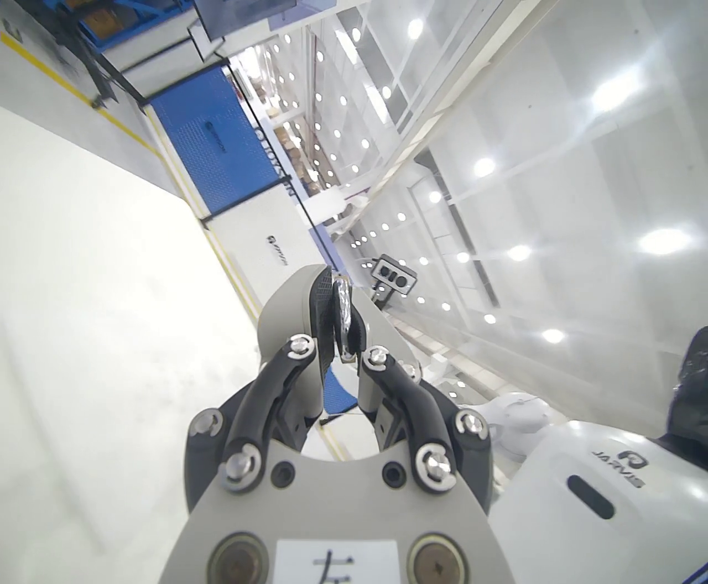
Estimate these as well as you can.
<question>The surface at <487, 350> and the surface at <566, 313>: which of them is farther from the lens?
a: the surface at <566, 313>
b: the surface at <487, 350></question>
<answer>b</answer>
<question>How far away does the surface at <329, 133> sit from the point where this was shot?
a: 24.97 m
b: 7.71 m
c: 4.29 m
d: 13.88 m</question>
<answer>b</answer>
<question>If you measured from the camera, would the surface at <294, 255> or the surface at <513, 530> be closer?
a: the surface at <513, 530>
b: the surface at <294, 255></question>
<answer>a</answer>
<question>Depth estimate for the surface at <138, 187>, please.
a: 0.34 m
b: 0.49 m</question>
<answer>b</answer>
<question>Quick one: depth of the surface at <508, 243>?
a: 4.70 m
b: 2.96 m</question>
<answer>a</answer>
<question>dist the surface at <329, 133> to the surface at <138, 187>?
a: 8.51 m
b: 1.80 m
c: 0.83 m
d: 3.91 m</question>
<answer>a</answer>
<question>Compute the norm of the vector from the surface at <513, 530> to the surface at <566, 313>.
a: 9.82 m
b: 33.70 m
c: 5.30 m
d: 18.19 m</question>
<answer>c</answer>
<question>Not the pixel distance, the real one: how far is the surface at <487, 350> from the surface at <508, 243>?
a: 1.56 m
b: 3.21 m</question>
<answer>b</answer>
